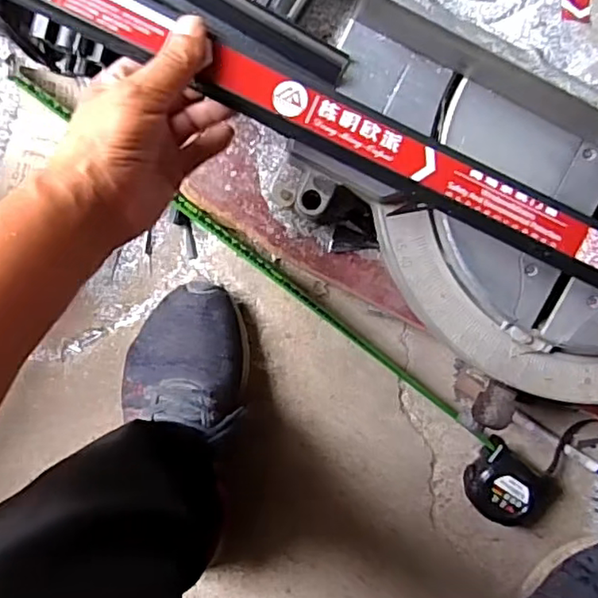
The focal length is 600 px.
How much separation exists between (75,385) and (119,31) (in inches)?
13.59

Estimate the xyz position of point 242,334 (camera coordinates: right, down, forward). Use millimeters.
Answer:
(-53, 34, 573)

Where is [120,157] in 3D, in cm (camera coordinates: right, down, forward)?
(-10.5, -8.3, 35.4)

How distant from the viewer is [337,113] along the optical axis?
1.300ft

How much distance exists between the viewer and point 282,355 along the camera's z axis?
23.22 inches

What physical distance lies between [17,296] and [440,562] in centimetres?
50.0

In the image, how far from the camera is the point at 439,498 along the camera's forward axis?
611mm

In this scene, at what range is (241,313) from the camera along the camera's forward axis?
585mm

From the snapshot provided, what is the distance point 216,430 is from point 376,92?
0.301 meters

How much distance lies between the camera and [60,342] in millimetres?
592

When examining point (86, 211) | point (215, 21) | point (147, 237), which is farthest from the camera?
point (147, 237)

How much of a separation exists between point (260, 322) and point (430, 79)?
0.877ft

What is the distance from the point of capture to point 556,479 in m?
0.600

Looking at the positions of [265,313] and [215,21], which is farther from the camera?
[265,313]

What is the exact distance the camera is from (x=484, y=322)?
493mm

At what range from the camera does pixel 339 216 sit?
53.6cm

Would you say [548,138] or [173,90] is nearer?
[173,90]

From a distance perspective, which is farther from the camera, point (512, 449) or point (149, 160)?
point (512, 449)

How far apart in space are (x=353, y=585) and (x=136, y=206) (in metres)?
0.461

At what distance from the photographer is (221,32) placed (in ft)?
1.487

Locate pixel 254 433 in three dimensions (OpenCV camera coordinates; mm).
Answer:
(-44, 133, 598)

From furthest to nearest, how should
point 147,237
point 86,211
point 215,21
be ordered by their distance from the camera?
point 147,237 > point 215,21 > point 86,211

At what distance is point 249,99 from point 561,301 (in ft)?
0.932
